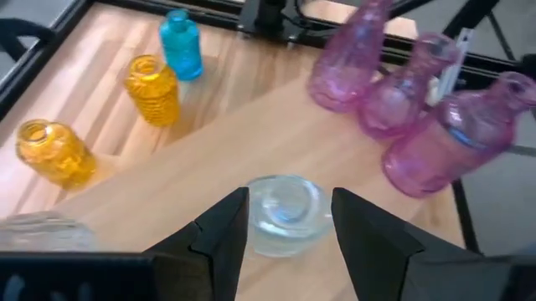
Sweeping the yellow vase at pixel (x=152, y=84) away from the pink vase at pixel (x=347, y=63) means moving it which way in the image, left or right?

Left.

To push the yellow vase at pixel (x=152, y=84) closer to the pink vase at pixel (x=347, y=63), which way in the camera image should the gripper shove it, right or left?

Right.

